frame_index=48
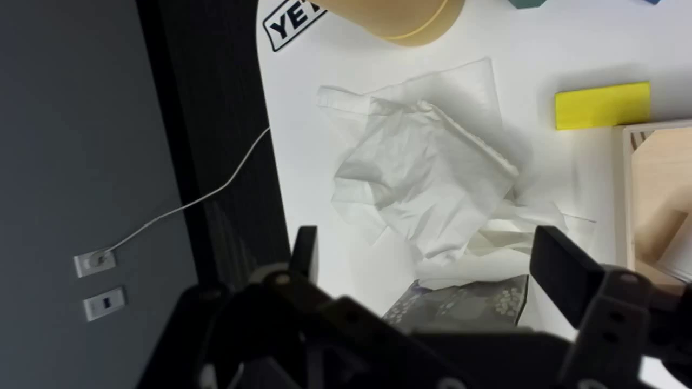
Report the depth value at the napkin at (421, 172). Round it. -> 33 cm
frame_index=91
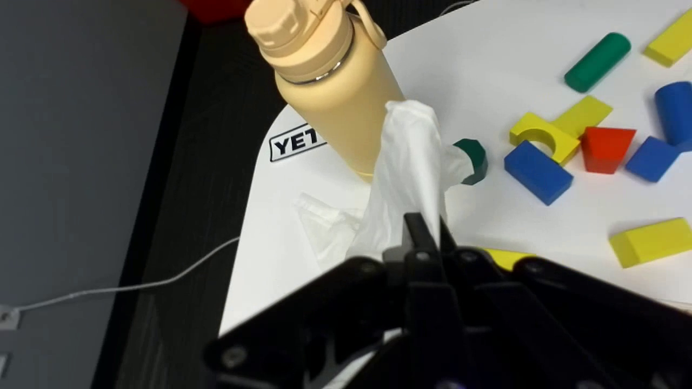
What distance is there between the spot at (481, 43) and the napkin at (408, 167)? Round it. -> 39 cm
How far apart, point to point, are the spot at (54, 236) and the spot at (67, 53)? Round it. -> 59 cm
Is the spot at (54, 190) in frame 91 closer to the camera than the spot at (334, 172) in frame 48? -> no
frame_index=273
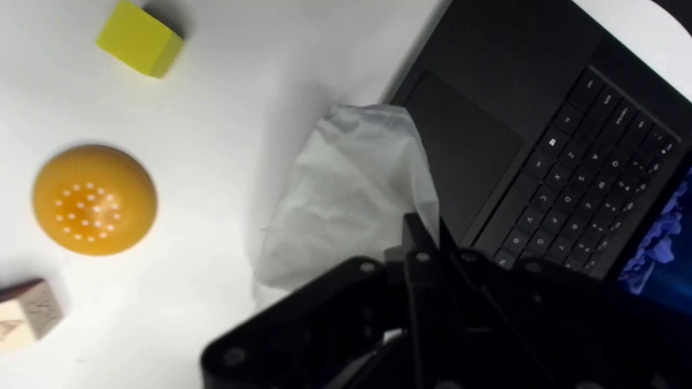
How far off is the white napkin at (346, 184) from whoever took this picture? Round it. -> 17 cm
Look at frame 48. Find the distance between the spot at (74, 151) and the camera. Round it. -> 117 cm
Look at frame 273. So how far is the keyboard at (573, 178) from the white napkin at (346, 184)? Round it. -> 22 cm
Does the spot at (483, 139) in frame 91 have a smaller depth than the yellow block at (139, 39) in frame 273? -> no
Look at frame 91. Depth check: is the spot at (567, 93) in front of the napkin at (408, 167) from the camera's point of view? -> no
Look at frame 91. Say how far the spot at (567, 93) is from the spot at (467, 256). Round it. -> 38 cm
